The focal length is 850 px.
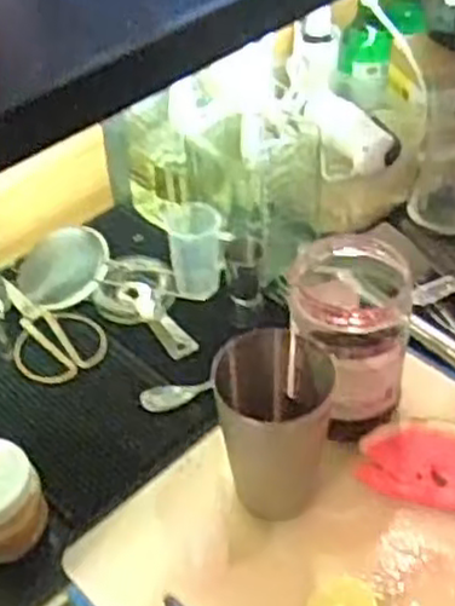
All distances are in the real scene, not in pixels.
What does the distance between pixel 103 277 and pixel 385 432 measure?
1.069ft

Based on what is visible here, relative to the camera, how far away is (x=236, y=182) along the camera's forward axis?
0.86 meters

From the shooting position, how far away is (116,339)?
2.683 feet

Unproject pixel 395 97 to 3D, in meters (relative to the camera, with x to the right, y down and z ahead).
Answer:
(0.193, -0.238, 0.987)

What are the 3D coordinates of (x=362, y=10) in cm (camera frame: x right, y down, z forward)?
(15.2, -33.1, 96.1)

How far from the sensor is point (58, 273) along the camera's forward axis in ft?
2.83

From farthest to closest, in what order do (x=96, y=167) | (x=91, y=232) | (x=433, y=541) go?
(x=96, y=167), (x=91, y=232), (x=433, y=541)

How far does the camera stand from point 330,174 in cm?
82.0

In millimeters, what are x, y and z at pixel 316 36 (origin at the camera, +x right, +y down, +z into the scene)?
(104, -312, 995)

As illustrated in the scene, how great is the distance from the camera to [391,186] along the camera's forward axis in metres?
0.95

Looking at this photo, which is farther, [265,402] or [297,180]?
[297,180]

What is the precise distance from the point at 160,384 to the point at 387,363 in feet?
0.75

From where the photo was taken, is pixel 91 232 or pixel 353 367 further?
pixel 91 232

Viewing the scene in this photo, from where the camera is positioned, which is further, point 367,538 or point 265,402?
point 367,538

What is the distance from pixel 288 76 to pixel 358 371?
515mm

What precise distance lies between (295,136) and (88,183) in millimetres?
276

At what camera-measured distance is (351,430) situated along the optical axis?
2.304 ft

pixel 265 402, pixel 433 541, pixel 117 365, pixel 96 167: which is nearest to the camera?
pixel 265 402

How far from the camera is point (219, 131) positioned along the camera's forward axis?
2.608ft

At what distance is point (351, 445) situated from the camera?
0.70 meters

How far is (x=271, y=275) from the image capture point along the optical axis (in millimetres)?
875

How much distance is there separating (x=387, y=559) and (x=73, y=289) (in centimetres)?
40.9

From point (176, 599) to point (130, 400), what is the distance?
0.22 metres
